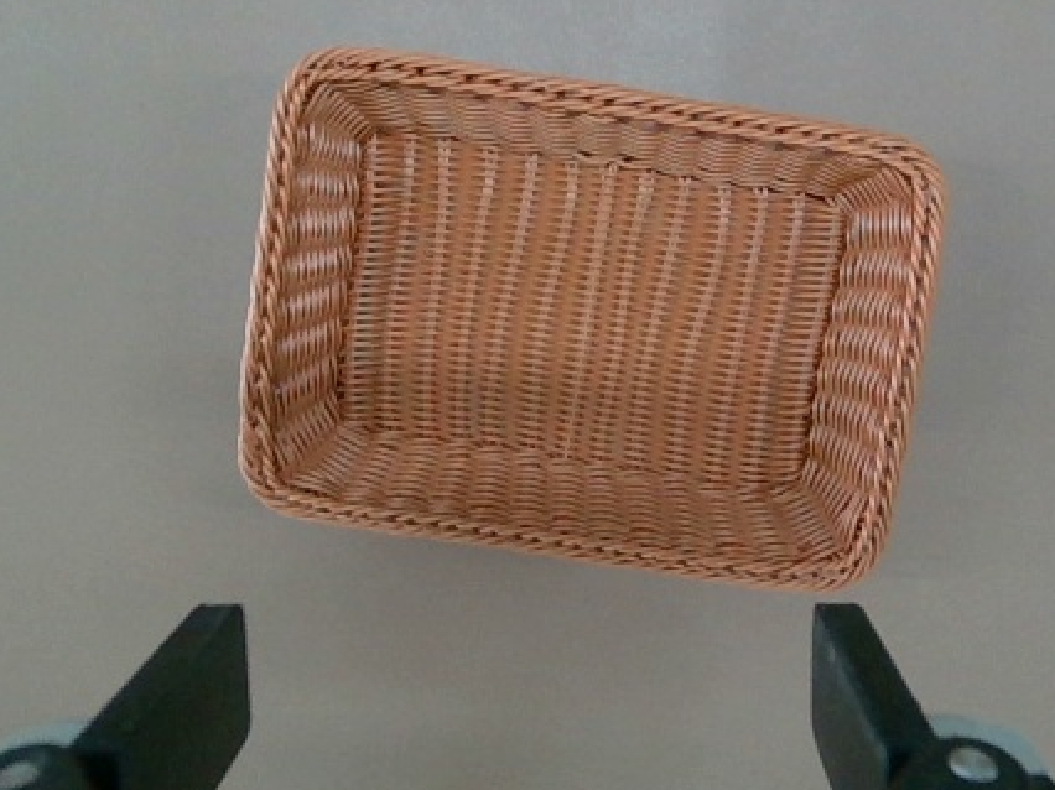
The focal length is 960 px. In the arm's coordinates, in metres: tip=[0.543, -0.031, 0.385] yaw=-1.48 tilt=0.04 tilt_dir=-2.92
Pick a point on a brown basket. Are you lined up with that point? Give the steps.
Brown basket: pixel (570, 315)
Where the gripper would land: (571, 283)
Error right in the image: about -0.001 m
Error up in the image: about -0.019 m
Image right, in the arm's axes = (cos(yaw), sin(yaw)) = (cos(-1.48), sin(-1.48)) = (0.091, -0.996)
Image up, in the arm's axes = (-sin(yaw), cos(yaw)) = (0.996, 0.091)
Move = error right * image right + error up * image up = -0.001 * (0.091, -0.996) + (-0.019) * (0.996, 0.091) = (-0.019, -0.001) m
Target = tip + move = (0.543, -0.031) + (-0.019, -0.001) = (0.524, -0.032) m
Distance to move = sqrt((-0.019)^2 + (-0.001)^2) = 0.019 m
Lined up (within 0.02 m)? 0.019 < 0.02, so yes
